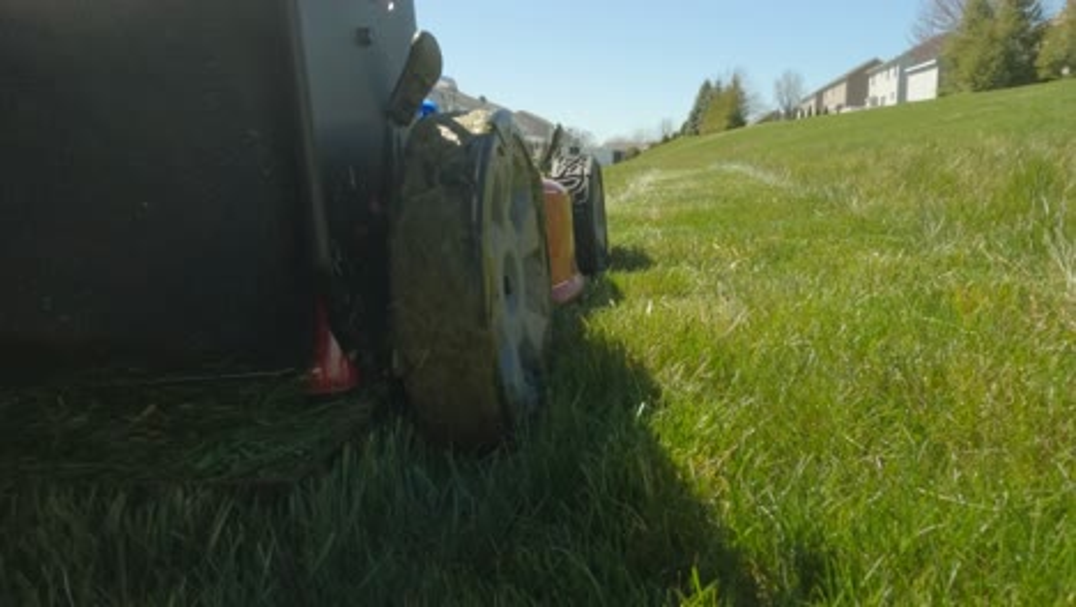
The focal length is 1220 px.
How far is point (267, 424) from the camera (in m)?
0.778
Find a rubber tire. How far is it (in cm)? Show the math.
Pixel: (470, 279)
Endpoints: (465, 113), (474, 447)
Size in pixels = √((474 - 465)² + (447 - 113)²) = 334 px
Actual size ≈ 21.4 cm
Depth = focal length · actual size / size in pixels = 1220 · 21.4 / 334 = 78.2 cm
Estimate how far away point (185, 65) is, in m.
0.713
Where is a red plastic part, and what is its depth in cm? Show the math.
Pixel: (329, 362)
Endpoints: (318, 302), (336, 392)
Size in pixels = √((336 - 318)² + (392 - 302)²) = 92 px
Actual size ≈ 5.8 cm
Depth = focal length · actual size / size in pixels = 1220 · 5.8 / 92 = 76.9 cm
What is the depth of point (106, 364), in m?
0.744
